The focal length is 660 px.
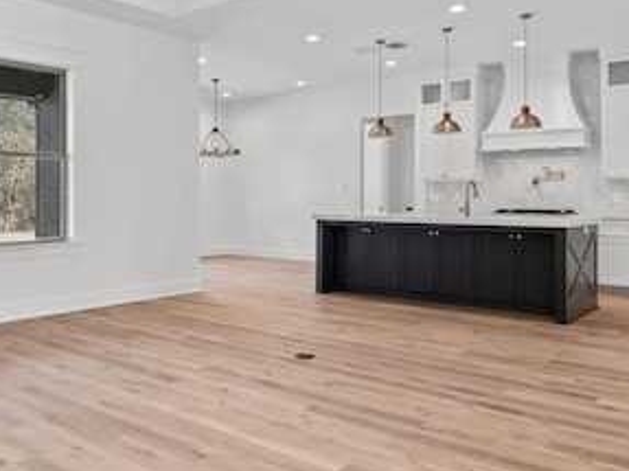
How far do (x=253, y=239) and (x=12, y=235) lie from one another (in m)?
6.94

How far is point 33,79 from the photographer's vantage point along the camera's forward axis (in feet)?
18.7

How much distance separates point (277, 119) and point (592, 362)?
318 inches

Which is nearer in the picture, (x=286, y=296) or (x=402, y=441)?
(x=402, y=441)

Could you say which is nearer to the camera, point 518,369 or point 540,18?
point 518,369

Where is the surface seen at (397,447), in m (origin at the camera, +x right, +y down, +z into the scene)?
(0.33, 0.91, 3.06)

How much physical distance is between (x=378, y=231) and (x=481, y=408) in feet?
12.5

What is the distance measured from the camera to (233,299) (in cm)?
703

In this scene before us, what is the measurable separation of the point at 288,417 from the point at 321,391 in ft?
1.65

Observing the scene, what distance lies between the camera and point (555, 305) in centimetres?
630

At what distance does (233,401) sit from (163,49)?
462 centimetres

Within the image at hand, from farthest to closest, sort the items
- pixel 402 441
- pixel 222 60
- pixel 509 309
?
1. pixel 222 60
2. pixel 509 309
3. pixel 402 441

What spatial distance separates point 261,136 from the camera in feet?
39.9

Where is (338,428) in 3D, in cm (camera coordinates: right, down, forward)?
(9, 90, 326)

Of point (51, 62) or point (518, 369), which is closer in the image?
point (518, 369)

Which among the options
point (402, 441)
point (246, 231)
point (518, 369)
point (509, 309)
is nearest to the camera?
point (402, 441)

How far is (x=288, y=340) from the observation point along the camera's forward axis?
512 cm

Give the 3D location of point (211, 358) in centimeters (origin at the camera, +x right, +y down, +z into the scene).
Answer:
(-72, 82, 447)

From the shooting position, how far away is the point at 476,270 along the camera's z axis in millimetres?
6797

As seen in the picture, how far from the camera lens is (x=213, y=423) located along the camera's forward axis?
3216 mm

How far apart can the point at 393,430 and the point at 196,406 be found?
38.8 inches

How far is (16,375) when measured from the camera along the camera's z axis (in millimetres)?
3833

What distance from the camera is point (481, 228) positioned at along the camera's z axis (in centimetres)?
673
